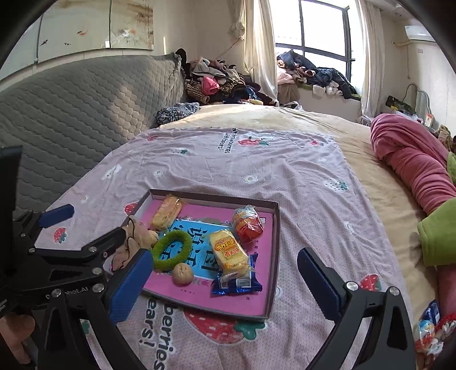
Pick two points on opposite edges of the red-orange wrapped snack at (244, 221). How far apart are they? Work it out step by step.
Actual span ≈ 6.3 cm
Endpoints: (238, 208), (254, 240)
Span in pixels = √((254 - 238)² + (240 - 208)²) = 36 px
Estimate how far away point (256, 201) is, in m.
0.358
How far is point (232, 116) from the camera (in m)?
1.027
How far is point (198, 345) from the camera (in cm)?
17.4
